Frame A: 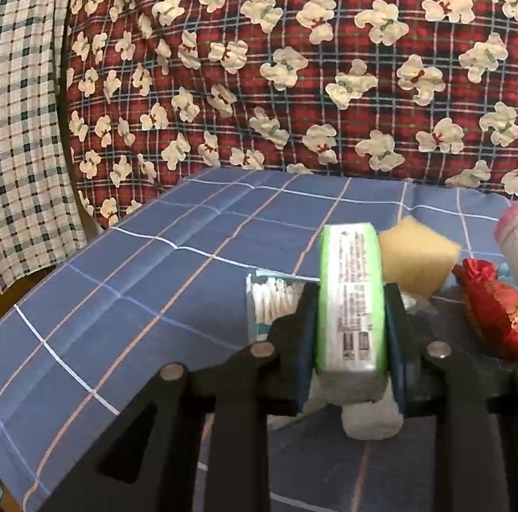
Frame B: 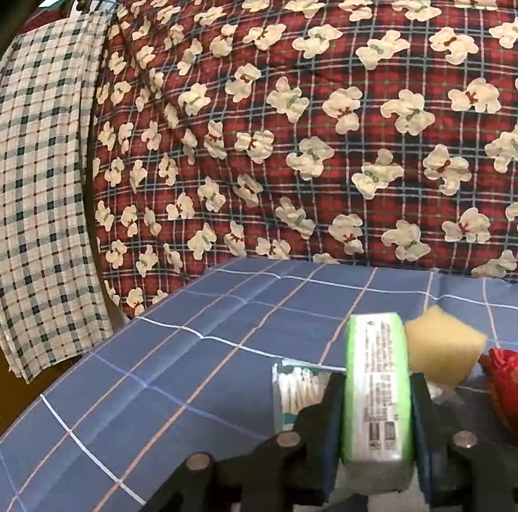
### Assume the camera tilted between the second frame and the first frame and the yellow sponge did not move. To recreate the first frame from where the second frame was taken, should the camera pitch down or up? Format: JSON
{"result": "down"}

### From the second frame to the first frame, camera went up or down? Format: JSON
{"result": "down"}

